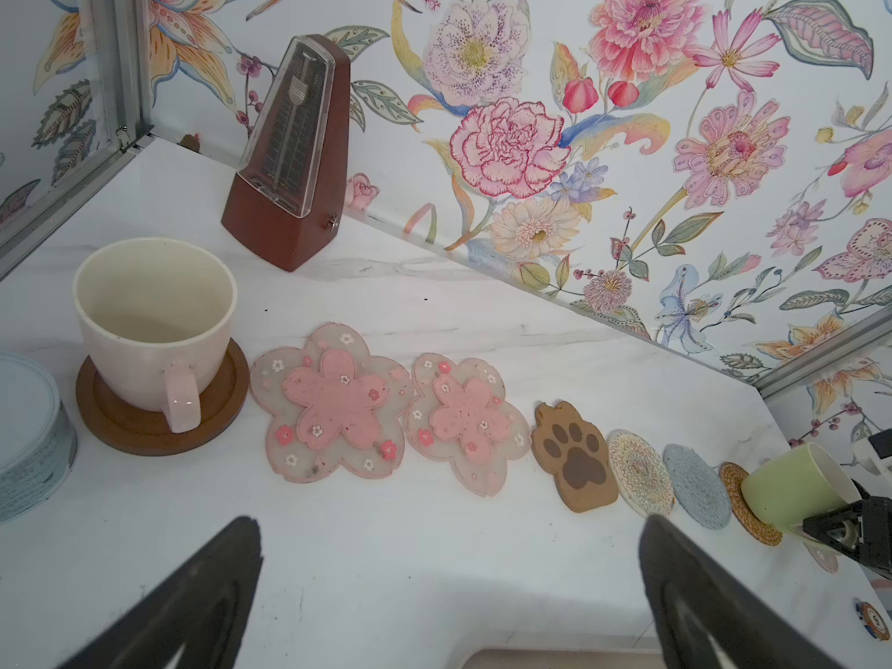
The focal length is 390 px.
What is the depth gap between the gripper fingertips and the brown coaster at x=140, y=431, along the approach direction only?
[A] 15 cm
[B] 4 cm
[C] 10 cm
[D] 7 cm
A
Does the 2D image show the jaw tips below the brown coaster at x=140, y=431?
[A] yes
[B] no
A
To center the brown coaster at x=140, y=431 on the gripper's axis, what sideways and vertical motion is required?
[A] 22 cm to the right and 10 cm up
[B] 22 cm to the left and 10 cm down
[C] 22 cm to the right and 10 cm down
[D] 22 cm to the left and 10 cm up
B
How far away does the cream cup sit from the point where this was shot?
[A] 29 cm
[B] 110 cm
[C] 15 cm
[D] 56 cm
A
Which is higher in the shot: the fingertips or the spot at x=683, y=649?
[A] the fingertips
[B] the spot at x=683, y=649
A
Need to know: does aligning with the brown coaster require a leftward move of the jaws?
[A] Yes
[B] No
A
